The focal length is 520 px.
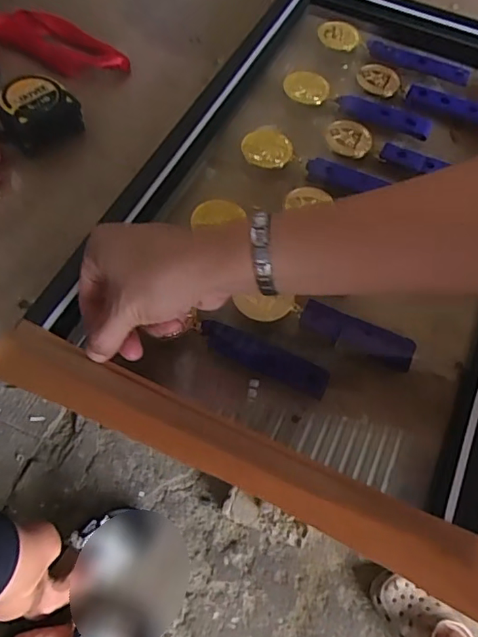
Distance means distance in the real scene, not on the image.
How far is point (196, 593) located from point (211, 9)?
993 mm

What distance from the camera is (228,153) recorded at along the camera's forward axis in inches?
20.81

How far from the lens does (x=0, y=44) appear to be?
582 mm

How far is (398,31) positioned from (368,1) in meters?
0.05

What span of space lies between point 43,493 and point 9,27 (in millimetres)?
876

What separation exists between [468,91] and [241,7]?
303mm

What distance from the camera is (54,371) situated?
1.160ft

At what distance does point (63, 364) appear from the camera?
1.179 feet

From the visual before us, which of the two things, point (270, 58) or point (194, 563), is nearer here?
point (270, 58)

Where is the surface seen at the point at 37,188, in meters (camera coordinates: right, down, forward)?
(-0.188, -0.122, 0.486)

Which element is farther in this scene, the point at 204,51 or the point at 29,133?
the point at 204,51

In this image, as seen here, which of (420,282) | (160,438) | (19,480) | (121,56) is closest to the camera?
(420,282)

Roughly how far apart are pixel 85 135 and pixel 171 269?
29.2 centimetres

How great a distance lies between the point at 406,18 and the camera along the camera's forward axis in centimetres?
60.6

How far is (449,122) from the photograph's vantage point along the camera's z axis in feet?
1.77

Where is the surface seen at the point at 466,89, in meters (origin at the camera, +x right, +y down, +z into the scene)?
(0.249, -0.250, 0.563)

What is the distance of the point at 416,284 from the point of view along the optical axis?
0.29 meters

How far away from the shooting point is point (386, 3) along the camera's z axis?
1.989 ft

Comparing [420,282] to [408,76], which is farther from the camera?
[408,76]

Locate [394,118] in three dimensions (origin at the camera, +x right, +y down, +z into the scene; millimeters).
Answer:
(159, -205, 527)

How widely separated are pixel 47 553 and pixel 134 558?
44.0 cm

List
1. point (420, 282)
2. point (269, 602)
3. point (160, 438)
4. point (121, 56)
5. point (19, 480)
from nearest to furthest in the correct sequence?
point (420, 282)
point (160, 438)
point (121, 56)
point (269, 602)
point (19, 480)

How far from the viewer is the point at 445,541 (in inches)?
12.27
